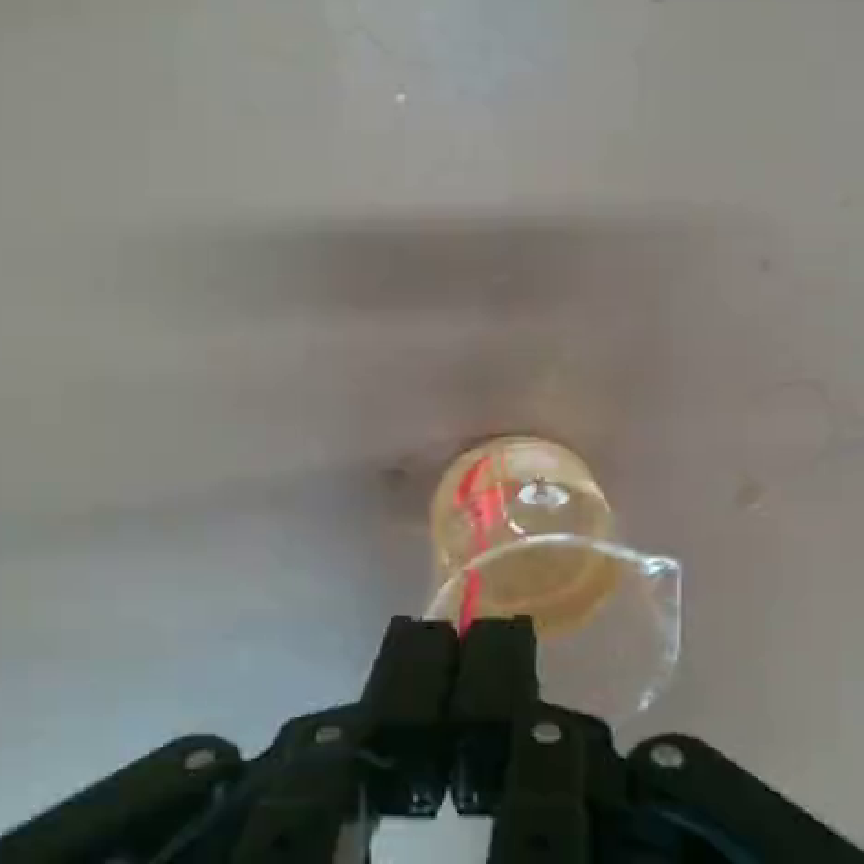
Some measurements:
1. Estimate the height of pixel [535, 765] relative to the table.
19.4 cm
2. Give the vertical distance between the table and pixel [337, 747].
18.6 cm
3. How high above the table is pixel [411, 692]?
17.3 cm
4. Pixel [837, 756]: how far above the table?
0.0 cm
